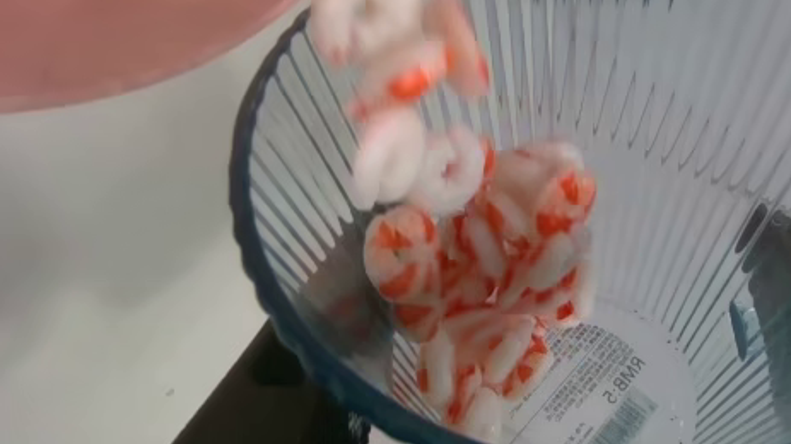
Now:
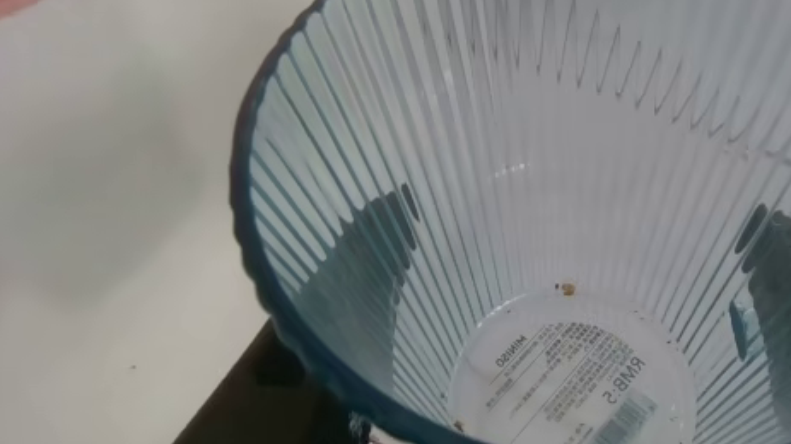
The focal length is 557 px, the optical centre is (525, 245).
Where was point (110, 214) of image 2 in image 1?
[179, 243]
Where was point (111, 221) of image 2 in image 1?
[179, 249]
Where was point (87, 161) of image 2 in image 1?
[171, 193]
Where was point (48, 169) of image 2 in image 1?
[138, 199]
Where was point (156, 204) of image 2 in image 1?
[219, 236]
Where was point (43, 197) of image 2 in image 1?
[129, 223]
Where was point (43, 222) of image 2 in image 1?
[124, 247]
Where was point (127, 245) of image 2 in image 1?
[187, 273]
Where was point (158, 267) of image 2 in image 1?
[209, 296]
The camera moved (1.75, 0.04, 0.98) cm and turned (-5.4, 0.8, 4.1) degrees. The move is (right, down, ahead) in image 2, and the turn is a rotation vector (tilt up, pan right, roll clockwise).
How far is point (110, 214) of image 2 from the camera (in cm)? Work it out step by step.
In image 1: (179, 243)
Lens distortion: small
Without the rotation = (179, 243) rotated by (5.4, -0.8, -4.1) degrees = (166, 216)
Disparity in x = 166 − 110 = 56 px
Pixels from centre = 166 − 525 = -359 px
Depth = (focal length × move right − pixels from centre × move ahead) / disparity = (557 × 1.75 − (-359) × 0.98) / 56 = (974.75 − (-351.82)) / 56 = 1326.57 / 56 = 23.7 cm
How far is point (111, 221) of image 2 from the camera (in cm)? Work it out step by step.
In image 1: (179, 249)
Lens distortion: small
Without the rotation = (179, 249) rotated by (5.4, -0.8, -4.1) degrees = (167, 222)
Disparity in x = 167 − 111 = 56 px
Pixels from centre = 167 − 525 = -358 px
Depth = (focal length × move right − pixels from centre × move ahead) / disparity = (557 × 1.75 − (-358) × 0.98) / 56 = (974.75 − (-350.84)) / 56 = 1325.59 / 56 = 23.7 cm
